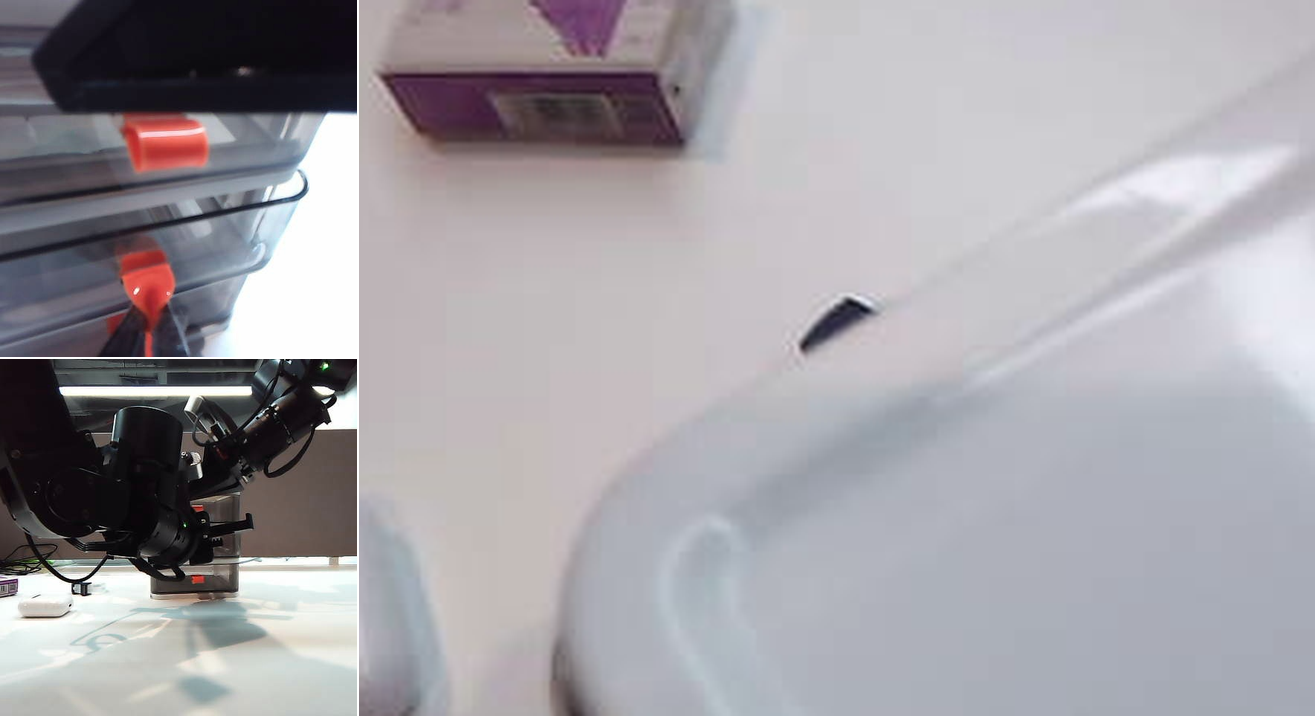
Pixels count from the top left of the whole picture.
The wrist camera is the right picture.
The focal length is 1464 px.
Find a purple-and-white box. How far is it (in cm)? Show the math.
Pixel: (554, 27)
Endpoints: (392, 33), (725, 33)
Apparent size = 725 - 392 = 333 px
True size ≈ 8.2 cm
Distance = focal length × true size / apparent size = 1464 × 8.2 / 333 = 36.1 cm
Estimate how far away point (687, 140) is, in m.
0.362
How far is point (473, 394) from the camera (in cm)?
33.6
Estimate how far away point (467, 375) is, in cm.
33.9
